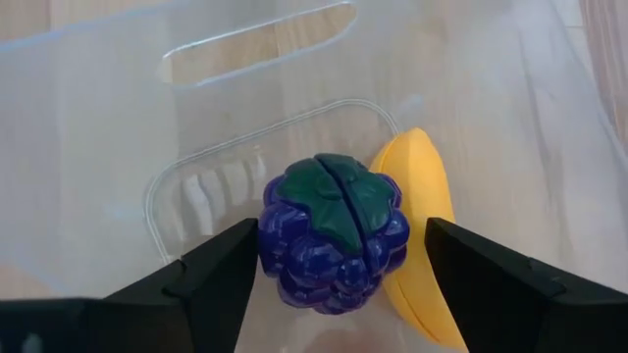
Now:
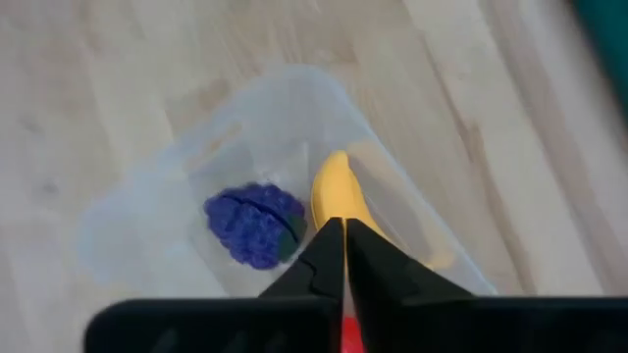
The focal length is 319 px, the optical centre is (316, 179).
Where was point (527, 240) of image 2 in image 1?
hidden
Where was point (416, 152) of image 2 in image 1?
[485, 172]
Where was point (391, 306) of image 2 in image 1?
on the gripper
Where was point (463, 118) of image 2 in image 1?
[540, 147]
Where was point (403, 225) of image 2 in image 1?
hidden
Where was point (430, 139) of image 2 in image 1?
[502, 161]
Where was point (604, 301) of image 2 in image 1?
on the gripper
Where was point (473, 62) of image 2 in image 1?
[559, 88]
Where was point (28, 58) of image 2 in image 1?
out of view
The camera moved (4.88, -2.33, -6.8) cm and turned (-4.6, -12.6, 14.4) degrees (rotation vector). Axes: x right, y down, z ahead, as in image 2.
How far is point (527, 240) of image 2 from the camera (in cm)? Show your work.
Same point in image 1: hidden, so can't triangulate
Depth ≈ 19.8 cm
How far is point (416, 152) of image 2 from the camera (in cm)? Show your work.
Same point in image 1: (485, 172)
Lens distortion: small
Corrected for the turn = (485, 172) rotated by (4.6, 12.6, -14.4) degrees = (578, 84)
Parallax in x = 578 − 416 = 162 px
Pixels from centre = 578 − 316 = 262 px
Depth = (focal length × move right − pixels from centre × move ahead) ÷ parallax = (319 × 4.88 − 262 × (-6.8)) ÷ 162 = (1556.72 − (-1781.6)) ÷ 162 = 3338.32 ÷ 162 = 20.6 cm
